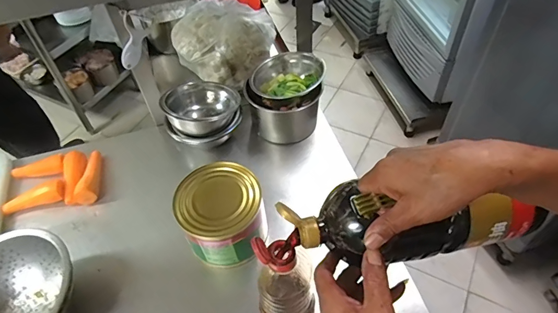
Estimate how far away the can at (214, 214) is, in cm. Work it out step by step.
Endpoints: (219, 161), (219, 266)
True span ≈ 19.2 cm
Span in pixels = 266 − 161 = 105 px
Focal length ≈ 380 px
Distance from the camera = focal length × true span ÷ span in pixels = 380 × 19.2 ÷ 105 = 69.5 cm
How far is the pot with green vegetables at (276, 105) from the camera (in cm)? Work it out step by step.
Endpoints: (284, 52), (284, 144)
True span ≈ 21.4 cm
Span in pixels = 144 − 52 = 92 px
Distance from the camera = focal length × true span ÷ span in pixels = 380 × 21.4 ÷ 92 = 88.4 cm
